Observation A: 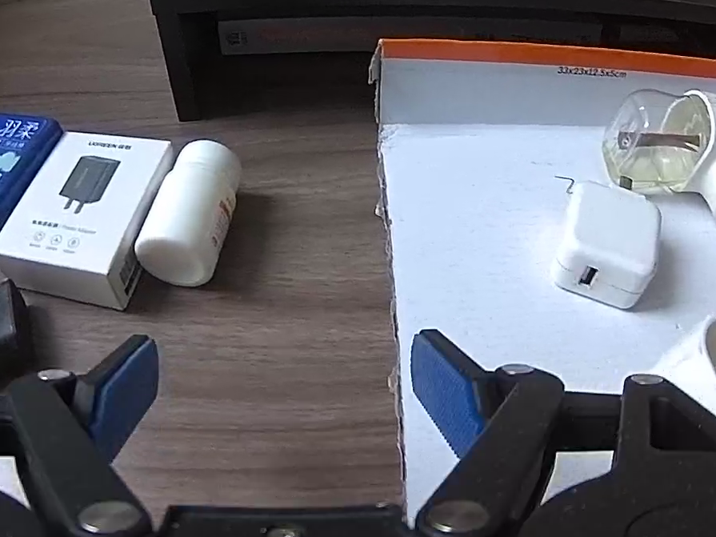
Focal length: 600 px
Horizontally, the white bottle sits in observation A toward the left.
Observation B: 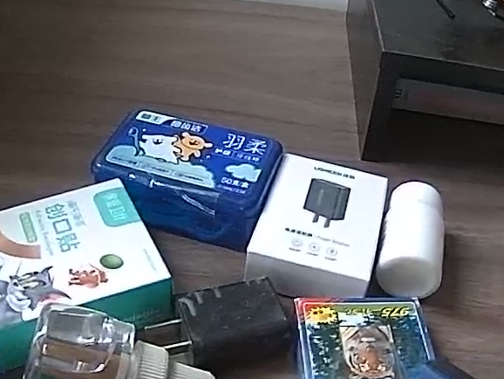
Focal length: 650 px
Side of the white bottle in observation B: right.
